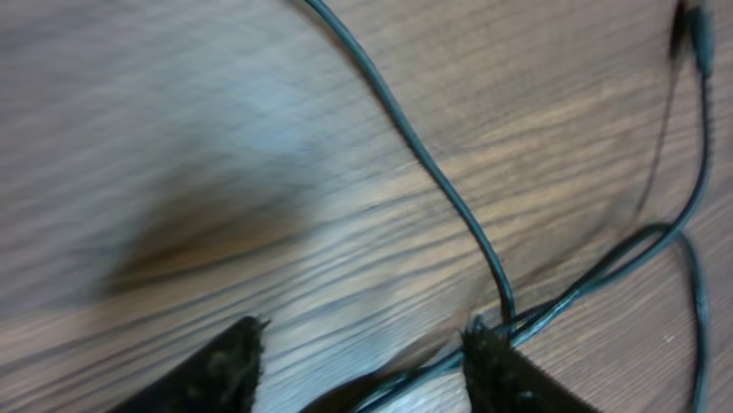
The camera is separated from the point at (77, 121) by 11.7 centimeters.
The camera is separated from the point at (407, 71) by 15.0 centimeters.
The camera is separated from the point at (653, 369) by 19.9 centimeters.
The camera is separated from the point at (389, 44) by 14.8 centimeters.
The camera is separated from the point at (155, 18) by 12.3 centimeters.
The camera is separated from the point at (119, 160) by 12.1 centimeters.
